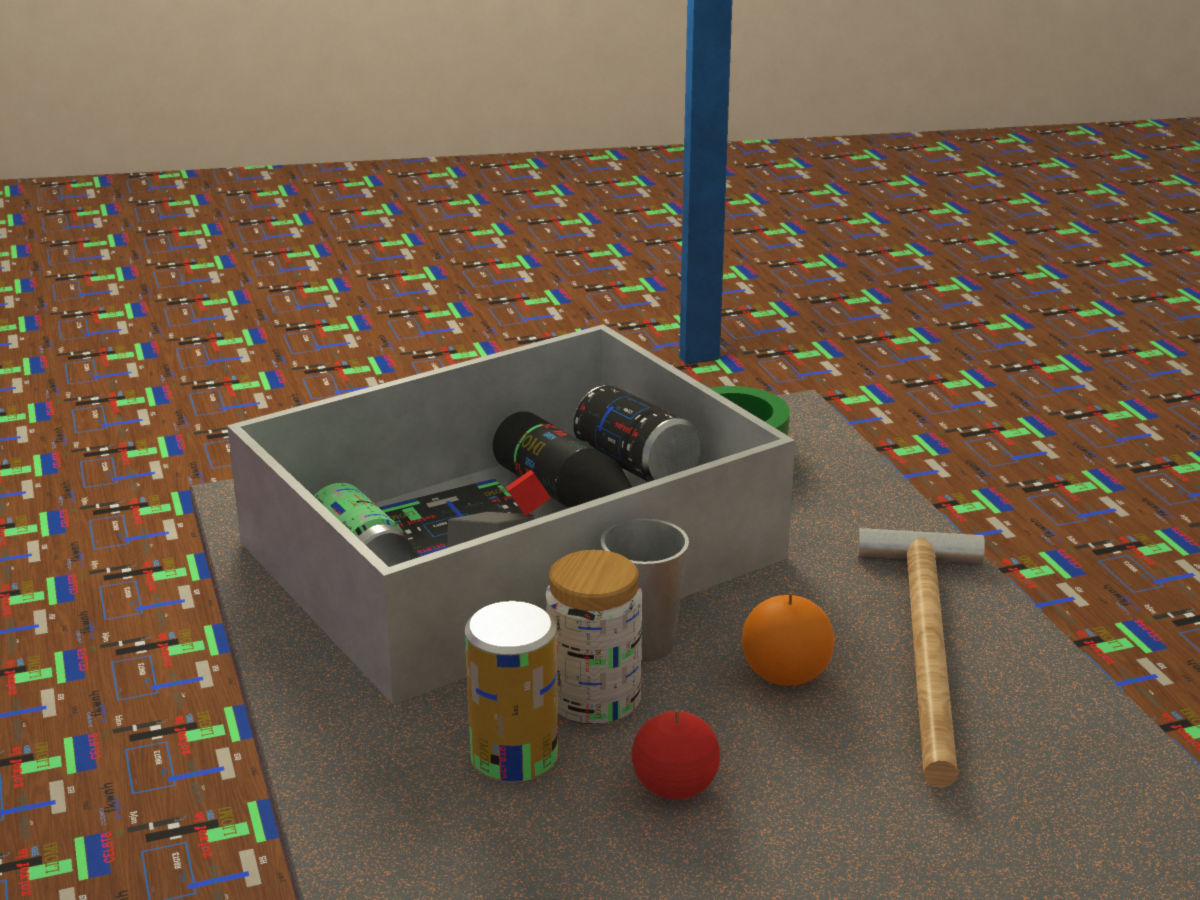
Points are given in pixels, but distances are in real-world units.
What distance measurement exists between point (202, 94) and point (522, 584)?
3469 millimetres

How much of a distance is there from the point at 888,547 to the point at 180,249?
9.601ft

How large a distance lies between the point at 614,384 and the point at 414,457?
21.7cm

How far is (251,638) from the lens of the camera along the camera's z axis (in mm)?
1459

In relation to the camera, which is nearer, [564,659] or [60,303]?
[564,659]

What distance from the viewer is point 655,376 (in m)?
1.664

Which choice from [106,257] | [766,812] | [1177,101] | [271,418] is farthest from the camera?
[1177,101]

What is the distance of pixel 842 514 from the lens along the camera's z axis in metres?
1.642

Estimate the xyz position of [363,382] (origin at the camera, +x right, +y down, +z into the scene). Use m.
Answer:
(-0.474, -0.135, 3.493)

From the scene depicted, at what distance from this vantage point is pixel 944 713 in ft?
4.349

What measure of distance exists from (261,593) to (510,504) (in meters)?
0.245

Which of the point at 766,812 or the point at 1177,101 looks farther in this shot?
the point at 1177,101

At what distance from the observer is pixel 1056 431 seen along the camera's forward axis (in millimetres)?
3302

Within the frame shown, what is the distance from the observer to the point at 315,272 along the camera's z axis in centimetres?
400.9

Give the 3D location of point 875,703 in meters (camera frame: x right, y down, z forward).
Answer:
(0.218, 0.200, 1.378)

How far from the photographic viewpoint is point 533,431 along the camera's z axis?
165.2 cm

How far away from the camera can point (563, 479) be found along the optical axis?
5.216ft

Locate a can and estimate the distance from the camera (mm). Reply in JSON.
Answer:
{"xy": [512, 691], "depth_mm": 1246}
